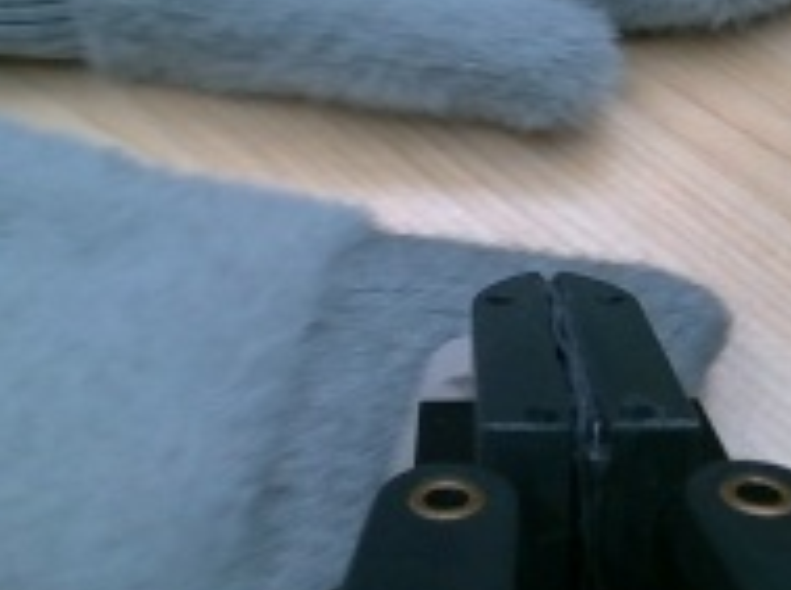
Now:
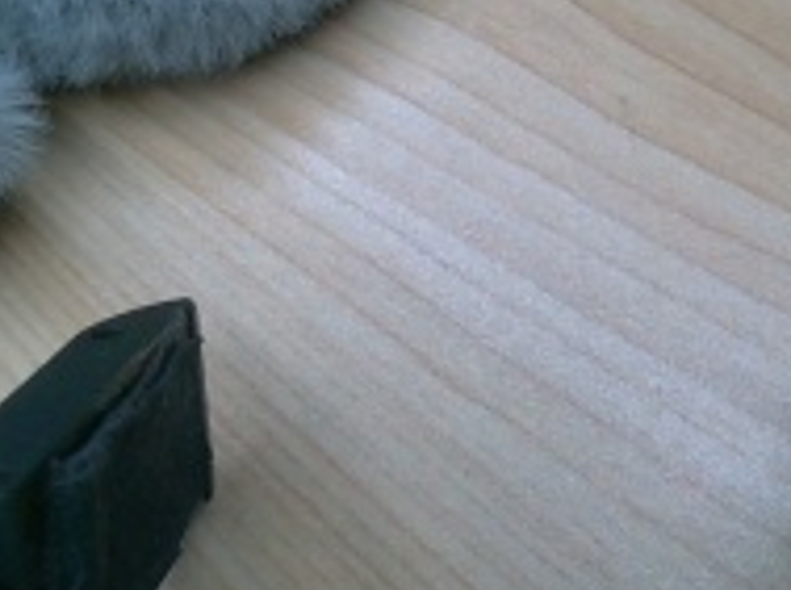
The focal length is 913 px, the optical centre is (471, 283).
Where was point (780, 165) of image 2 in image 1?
out of view
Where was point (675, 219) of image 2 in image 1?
out of view
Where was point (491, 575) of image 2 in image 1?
out of view
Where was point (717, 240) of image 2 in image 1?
out of view
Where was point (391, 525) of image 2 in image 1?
out of view
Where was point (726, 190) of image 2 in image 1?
out of view
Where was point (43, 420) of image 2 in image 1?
on the gripper
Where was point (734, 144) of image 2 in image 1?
out of view
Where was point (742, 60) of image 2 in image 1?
out of view
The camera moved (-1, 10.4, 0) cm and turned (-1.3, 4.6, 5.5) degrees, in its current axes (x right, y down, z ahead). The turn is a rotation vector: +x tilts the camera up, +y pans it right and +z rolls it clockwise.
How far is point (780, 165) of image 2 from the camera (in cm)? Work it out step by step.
Match in image 1: out of view, so can't triangulate
Estimated depth: about 12.5 cm
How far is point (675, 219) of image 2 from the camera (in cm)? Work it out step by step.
Match in image 1: out of view, so can't triangulate
Estimated depth: about 12.0 cm
